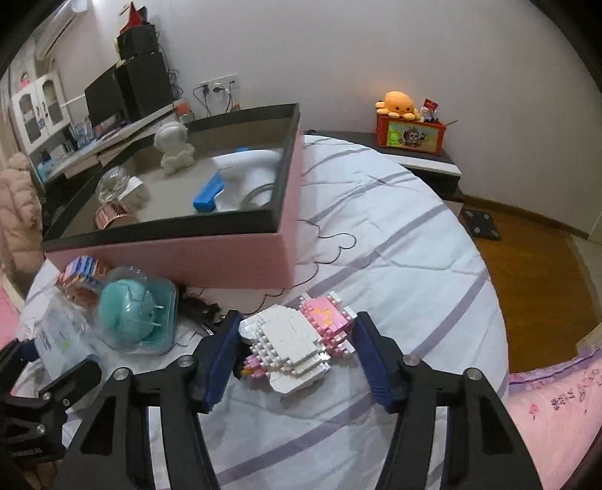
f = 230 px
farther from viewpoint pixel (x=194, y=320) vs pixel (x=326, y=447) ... pixel (x=194, y=320)
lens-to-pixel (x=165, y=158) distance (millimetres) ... 263
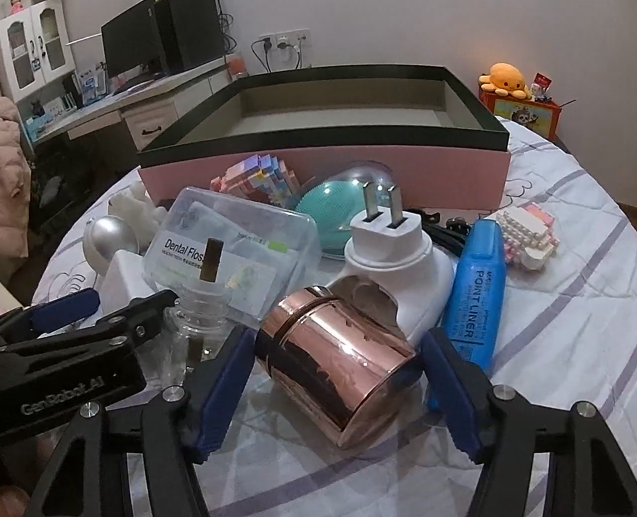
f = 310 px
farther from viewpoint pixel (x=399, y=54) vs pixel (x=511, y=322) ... pixel (x=399, y=54)
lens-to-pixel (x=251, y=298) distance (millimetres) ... 130
